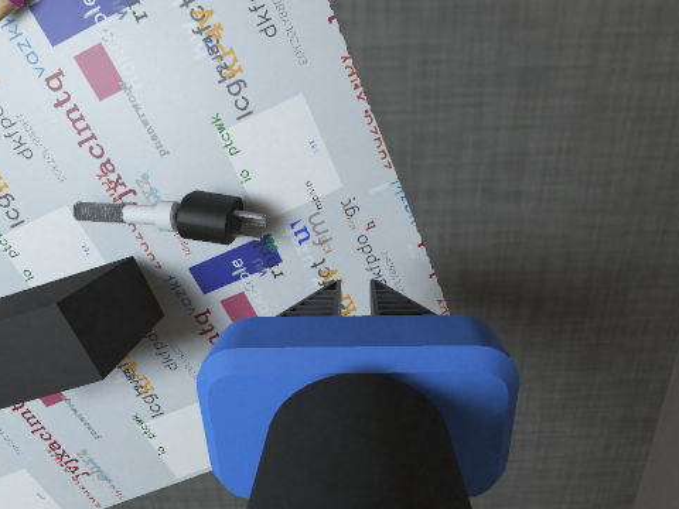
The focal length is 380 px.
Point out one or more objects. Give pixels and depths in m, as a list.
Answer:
- bolt (130, 214): 0.231 m
- block (23, 347): 0.197 m
- plug (215, 218): 0.208 m

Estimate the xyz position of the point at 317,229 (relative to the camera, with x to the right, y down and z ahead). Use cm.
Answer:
(-1.4, -1.6, 24.7)

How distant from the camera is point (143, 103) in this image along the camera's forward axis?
22.5 centimetres

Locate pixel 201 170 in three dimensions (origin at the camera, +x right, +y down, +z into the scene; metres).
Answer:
(-0.083, -0.051, 0.236)

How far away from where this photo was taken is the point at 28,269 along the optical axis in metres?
0.260

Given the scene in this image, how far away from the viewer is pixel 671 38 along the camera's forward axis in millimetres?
207

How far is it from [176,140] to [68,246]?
10.3cm

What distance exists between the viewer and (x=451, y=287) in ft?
0.847

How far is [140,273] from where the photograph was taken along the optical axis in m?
0.257

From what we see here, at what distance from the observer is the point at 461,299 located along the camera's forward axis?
0.856ft

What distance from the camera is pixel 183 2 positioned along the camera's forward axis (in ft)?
0.681

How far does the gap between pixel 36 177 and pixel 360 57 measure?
0.682ft

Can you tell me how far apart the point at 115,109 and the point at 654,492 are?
6.732 feet

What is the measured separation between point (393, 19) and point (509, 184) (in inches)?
4.60

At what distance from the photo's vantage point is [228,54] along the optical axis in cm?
21.5
